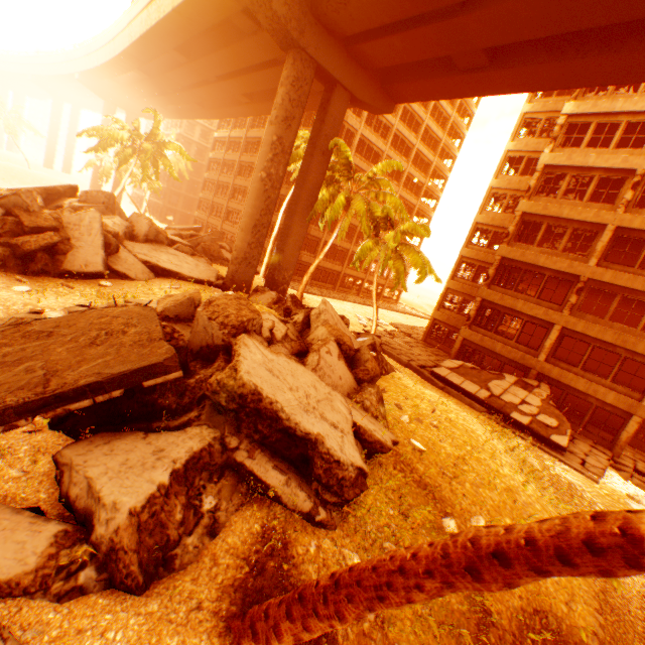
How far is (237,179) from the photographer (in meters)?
42.8

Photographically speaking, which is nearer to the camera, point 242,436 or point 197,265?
point 242,436

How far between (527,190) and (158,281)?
23.0 m

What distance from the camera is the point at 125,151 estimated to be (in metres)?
28.9

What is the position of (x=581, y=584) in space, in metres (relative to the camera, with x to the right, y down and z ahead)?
(6.43, 6.50, 8.02)

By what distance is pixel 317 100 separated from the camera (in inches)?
1009

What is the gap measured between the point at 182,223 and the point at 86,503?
69.8 metres

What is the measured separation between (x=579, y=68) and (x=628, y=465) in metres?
18.8

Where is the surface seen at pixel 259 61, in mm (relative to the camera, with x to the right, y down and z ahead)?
(-4471, -18491, 22891)

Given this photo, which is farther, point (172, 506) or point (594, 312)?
point (594, 312)

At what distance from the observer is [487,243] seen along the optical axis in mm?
27297

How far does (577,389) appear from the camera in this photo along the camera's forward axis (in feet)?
59.7

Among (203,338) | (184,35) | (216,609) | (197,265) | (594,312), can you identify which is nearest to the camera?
(216,609)

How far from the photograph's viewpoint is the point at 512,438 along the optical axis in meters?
15.1

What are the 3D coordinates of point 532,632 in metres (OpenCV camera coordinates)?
(4.26, 6.28, 6.54)

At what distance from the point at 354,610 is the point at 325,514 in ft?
7.68

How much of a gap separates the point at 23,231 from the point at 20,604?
13.6 meters

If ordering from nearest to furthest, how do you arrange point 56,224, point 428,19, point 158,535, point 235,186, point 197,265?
point 158,535 → point 56,224 → point 428,19 → point 197,265 → point 235,186

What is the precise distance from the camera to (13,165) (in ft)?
168

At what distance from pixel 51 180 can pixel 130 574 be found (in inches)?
2877

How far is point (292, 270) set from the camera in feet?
72.5

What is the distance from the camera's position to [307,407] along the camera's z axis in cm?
586

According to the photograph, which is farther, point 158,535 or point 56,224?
point 56,224
